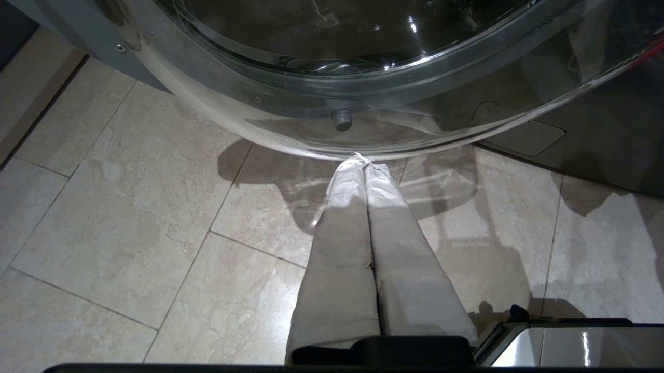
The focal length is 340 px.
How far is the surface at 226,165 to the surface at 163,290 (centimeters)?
28.1 cm
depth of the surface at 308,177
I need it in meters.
0.728 m
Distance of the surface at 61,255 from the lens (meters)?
0.675 m
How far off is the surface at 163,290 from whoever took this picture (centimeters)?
65.1 cm
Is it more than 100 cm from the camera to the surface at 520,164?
no
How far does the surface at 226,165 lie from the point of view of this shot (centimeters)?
73.7 cm
